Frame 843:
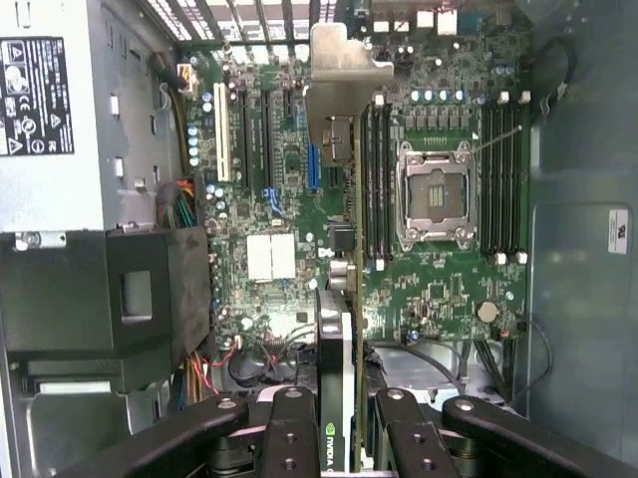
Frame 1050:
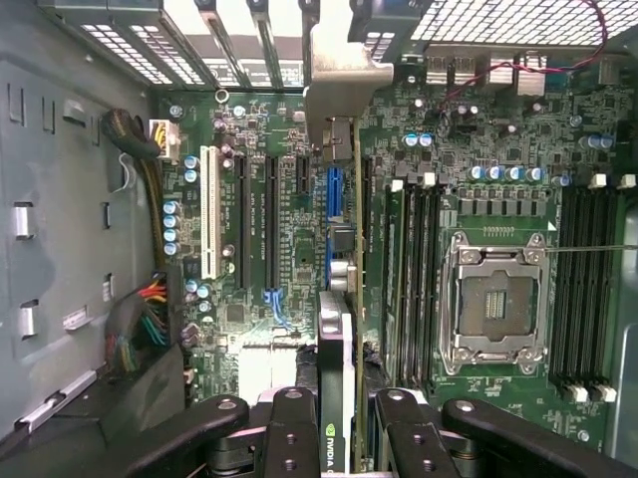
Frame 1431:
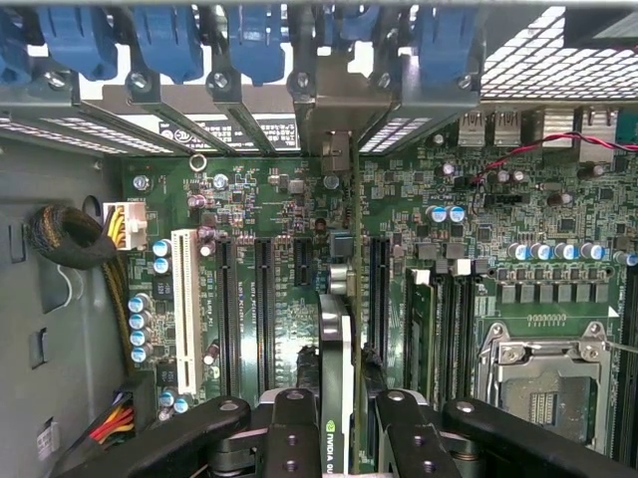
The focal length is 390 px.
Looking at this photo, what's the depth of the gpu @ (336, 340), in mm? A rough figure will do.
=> 134 mm.
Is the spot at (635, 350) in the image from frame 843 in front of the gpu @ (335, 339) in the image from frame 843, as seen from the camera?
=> No.
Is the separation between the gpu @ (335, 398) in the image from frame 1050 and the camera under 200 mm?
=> Yes.
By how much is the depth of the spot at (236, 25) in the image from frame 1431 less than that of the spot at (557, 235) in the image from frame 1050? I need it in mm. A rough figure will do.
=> 191 mm.
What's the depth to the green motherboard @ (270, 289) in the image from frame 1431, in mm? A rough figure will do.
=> 213 mm.
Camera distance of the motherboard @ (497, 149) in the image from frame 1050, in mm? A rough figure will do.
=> 267 mm.
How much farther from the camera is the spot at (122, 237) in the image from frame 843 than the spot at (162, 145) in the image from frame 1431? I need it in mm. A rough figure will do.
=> 60 mm.
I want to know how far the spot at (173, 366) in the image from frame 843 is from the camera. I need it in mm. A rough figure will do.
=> 271 mm.
